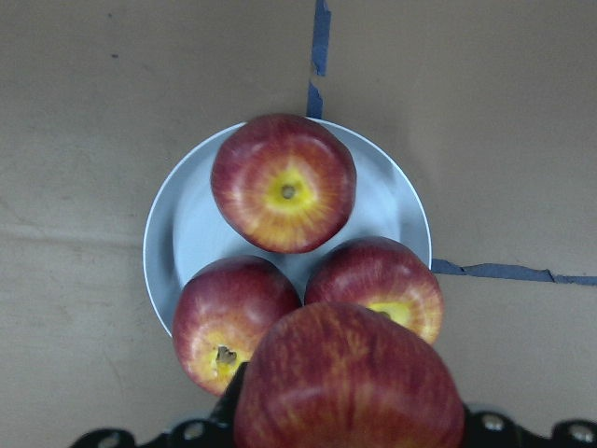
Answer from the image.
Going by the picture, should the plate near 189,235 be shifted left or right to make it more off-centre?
Left

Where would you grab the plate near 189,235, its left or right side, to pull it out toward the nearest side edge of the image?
Left

